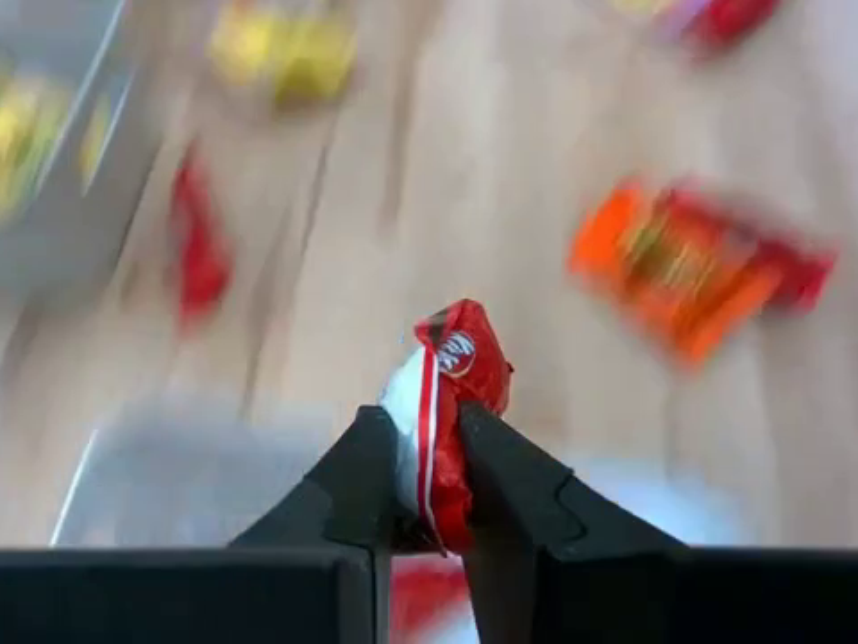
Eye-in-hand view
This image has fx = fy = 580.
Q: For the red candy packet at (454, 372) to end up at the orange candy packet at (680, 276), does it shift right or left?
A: Right
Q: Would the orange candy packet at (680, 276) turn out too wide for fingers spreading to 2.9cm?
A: Yep
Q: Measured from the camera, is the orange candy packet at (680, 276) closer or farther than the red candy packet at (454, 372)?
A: Farther
